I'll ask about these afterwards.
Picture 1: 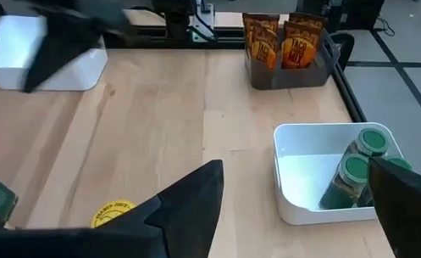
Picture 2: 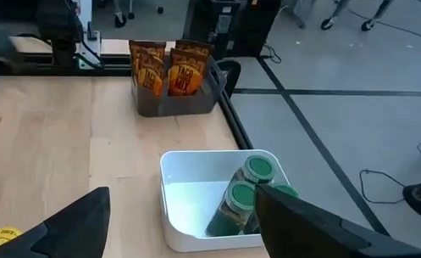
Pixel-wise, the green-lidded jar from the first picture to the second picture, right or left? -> left
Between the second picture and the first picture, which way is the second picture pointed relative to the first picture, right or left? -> right
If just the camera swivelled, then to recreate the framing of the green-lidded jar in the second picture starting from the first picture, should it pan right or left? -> right
